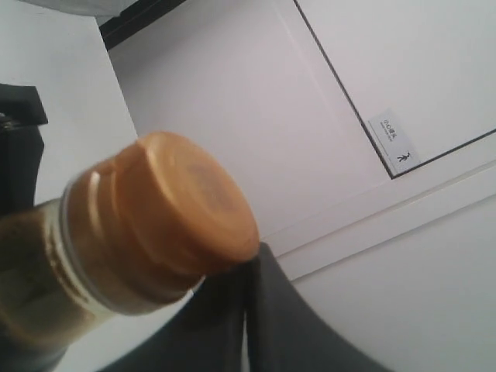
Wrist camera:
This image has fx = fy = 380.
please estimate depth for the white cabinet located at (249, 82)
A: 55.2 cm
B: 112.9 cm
B
